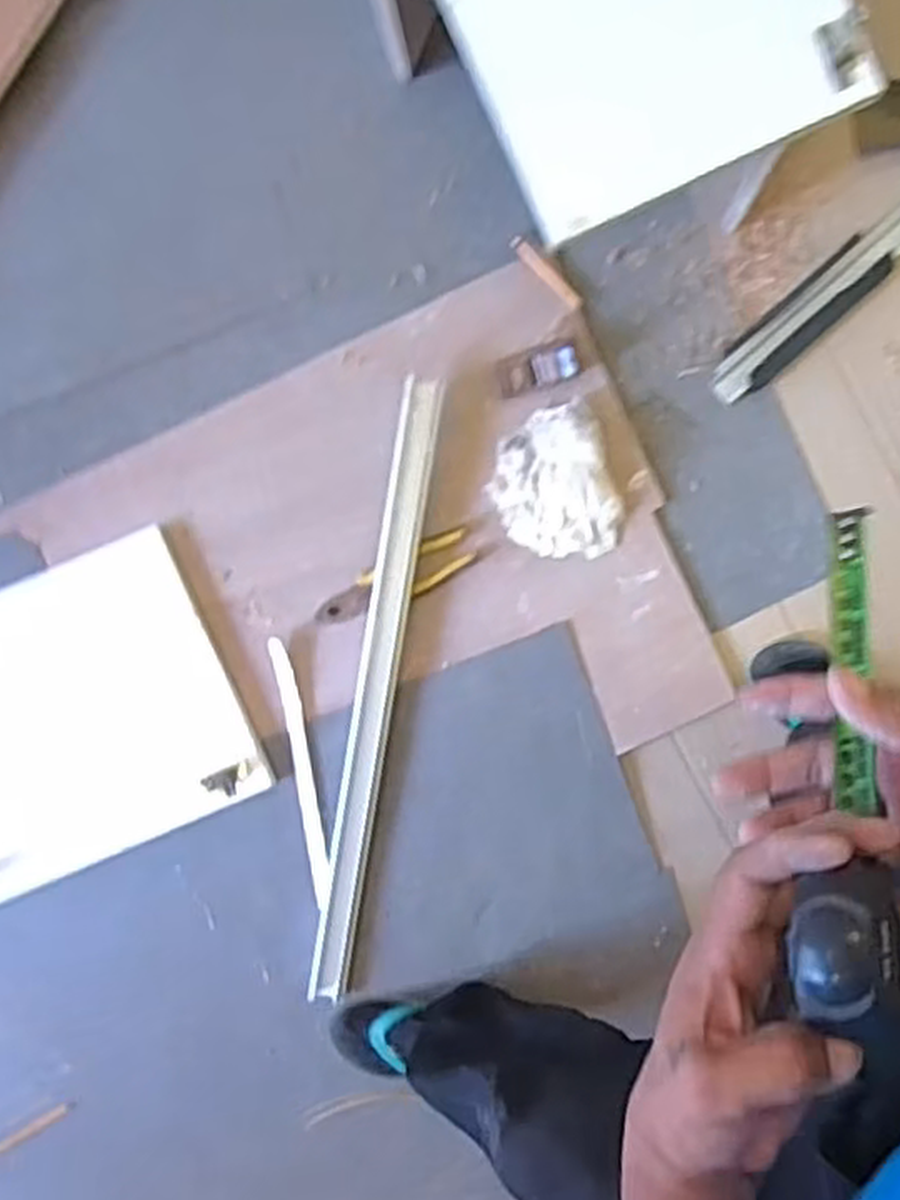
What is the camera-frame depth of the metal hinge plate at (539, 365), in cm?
117.3
